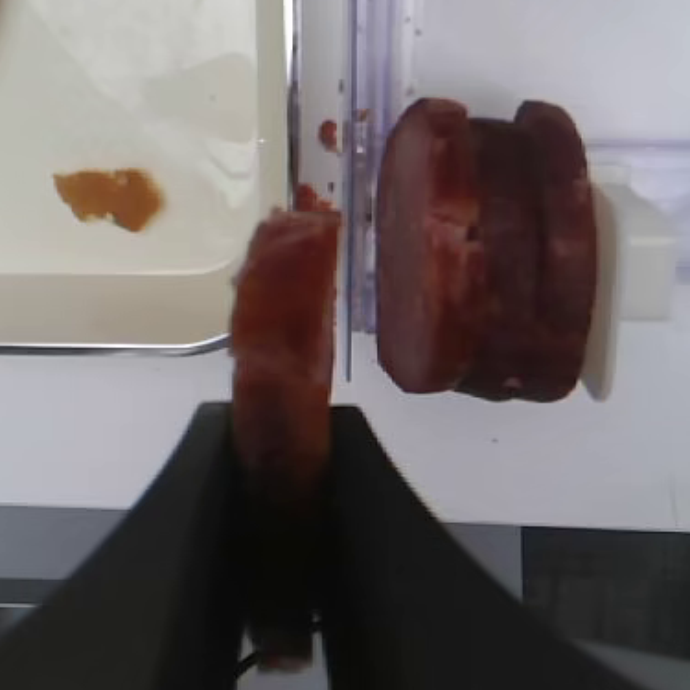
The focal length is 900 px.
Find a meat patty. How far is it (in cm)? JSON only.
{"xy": [431, 260], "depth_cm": 16.0}
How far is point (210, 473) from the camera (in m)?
0.096
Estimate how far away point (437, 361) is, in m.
0.168
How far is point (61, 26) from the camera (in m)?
0.207
